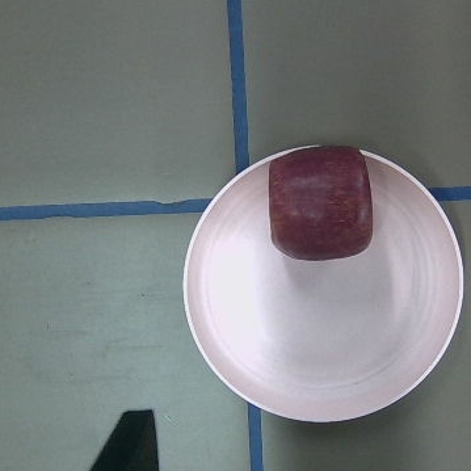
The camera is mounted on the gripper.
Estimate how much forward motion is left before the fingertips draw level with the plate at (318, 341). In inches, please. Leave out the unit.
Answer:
11.5
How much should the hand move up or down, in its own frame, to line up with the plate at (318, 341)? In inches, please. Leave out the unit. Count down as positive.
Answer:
2.8
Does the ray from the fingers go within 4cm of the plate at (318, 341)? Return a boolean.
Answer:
False
